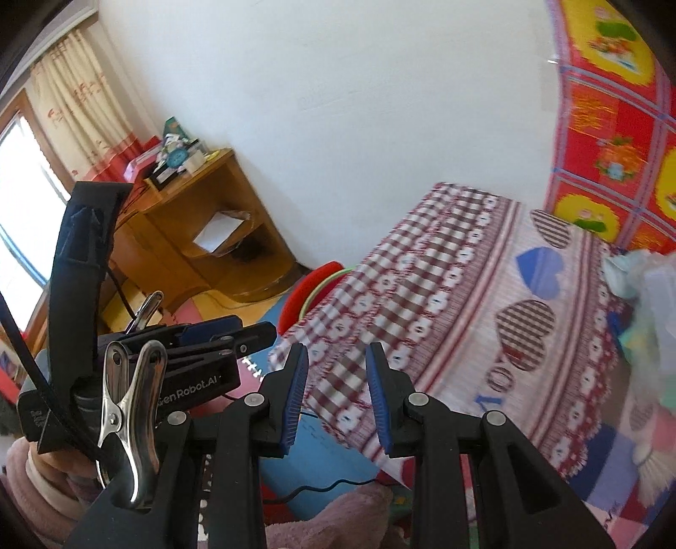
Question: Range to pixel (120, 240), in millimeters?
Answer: 1133 millimeters.

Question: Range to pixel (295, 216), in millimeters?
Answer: 945 millimeters.

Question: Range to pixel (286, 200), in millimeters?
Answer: 891 millimeters.

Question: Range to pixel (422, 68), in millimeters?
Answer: 260 millimeters.

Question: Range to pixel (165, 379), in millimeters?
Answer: 79 millimeters.

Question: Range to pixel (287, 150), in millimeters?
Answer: 642 millimeters.

